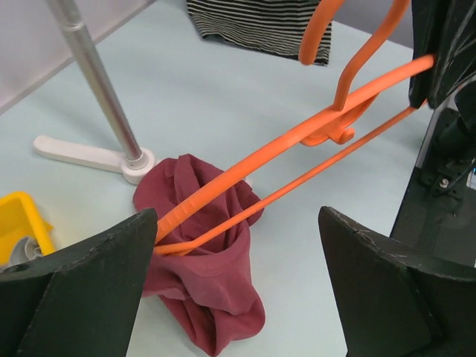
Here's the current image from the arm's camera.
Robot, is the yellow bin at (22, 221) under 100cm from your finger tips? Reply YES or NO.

YES

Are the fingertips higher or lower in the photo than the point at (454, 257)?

higher

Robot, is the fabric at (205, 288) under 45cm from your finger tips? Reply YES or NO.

YES

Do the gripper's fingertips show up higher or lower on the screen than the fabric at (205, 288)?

higher

